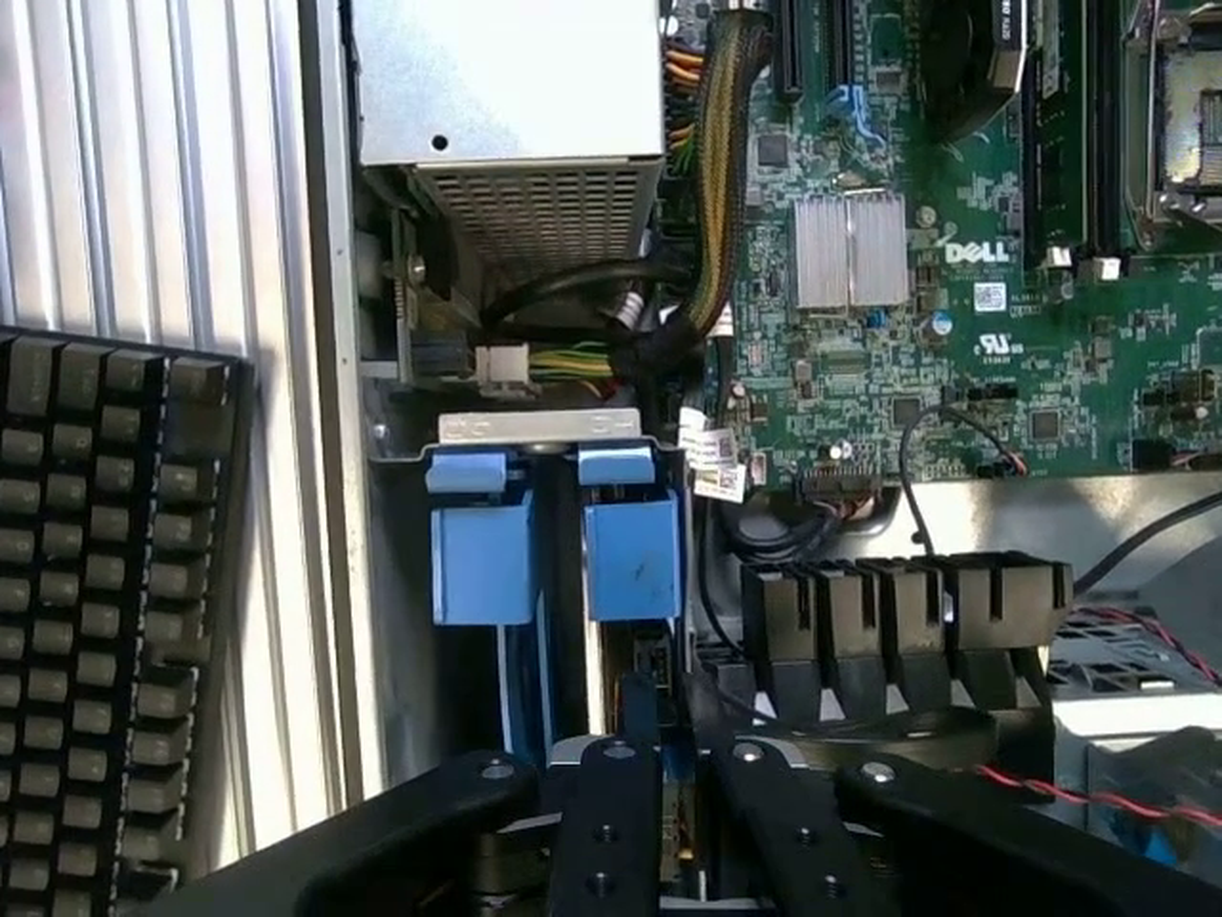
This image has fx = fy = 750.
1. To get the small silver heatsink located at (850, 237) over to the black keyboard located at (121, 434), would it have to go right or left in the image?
left
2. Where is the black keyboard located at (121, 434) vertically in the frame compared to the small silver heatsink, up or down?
down
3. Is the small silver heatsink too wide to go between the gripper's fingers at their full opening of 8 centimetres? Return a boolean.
false
